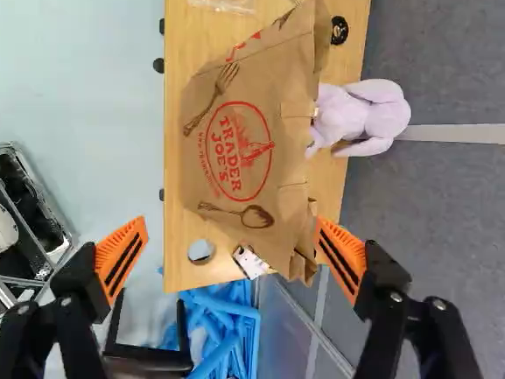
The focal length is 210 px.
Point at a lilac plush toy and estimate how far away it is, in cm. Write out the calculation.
Position in the image: (368, 112)
Opposite edges: (356, 83), (359, 154)
Apparent size = sqrt((359 - 356)^2 + (154 - 83)^2) = 71 px
True size: about 19.6 cm
Depth = focal length * true size / apparent size = 210 * 19.6 / 71 = 58.0 cm
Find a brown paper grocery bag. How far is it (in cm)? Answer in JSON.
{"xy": [247, 107], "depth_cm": 34.5}
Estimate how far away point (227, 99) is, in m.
0.365
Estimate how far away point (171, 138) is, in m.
0.510
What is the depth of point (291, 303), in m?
1.099
